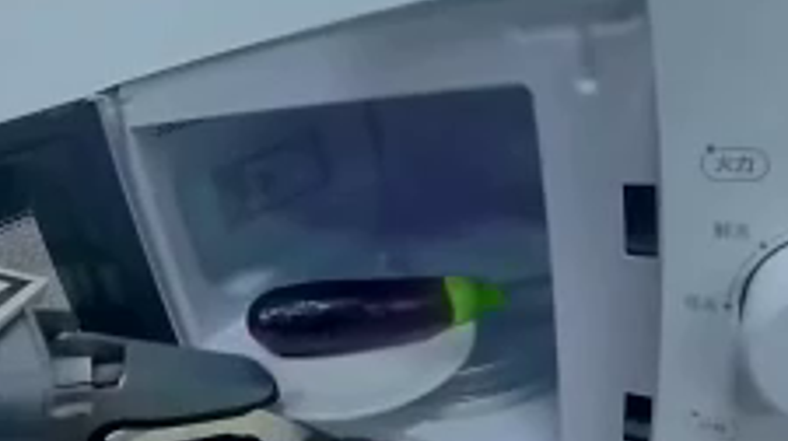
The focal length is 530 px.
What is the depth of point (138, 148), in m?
0.354
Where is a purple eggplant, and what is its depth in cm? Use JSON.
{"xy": [362, 309], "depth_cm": 31.0}
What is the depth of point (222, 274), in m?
0.422
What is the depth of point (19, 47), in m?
1.046
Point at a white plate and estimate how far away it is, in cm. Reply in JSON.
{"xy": [383, 379], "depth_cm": 28.9}
